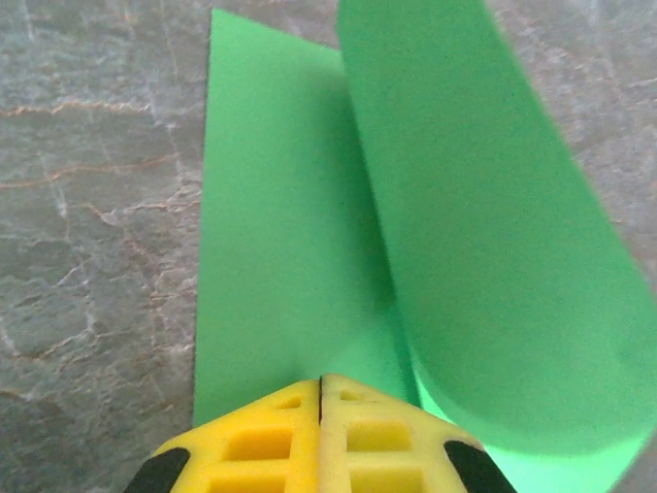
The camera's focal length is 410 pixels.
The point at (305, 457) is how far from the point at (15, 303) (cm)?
They're about 6 cm apart.
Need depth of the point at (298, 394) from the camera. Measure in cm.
Maybe 8 cm.
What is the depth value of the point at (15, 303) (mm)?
Its depth is about 72 mm.
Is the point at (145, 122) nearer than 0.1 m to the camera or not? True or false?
true
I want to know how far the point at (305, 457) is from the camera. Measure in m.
0.06 m, roughly.
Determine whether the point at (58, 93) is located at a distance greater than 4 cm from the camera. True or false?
true
